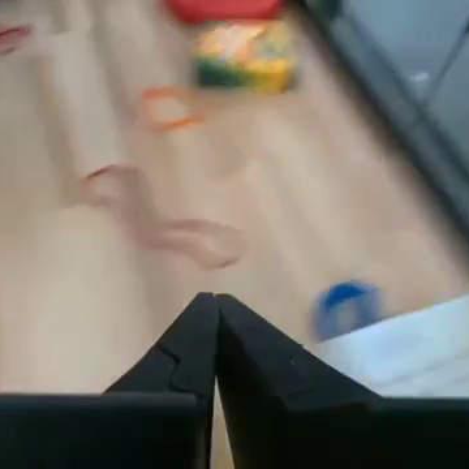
20cm forward along the gripper axis — would that still leave it short of the yellow-green crayon box near (245, 54)?
Answer: Yes
Across and up/down, how far is the yellow-green crayon box near (245, 54) from where the TCP is pointing in centimeters?
Answer: 5.5 right, 8.0 up
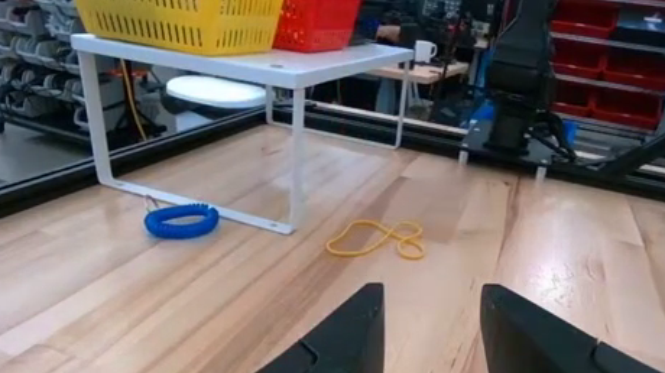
10cm forward along the gripper axis — would that still leave it short of the blue coil near (165, 230)?
Answer: Yes
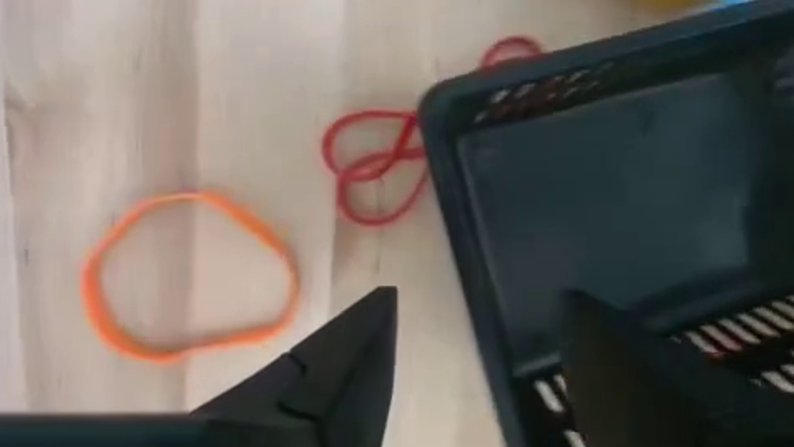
10cm forward along the gripper axis — would that still leave it short of the black basket near (705, 170)?
Answer: No
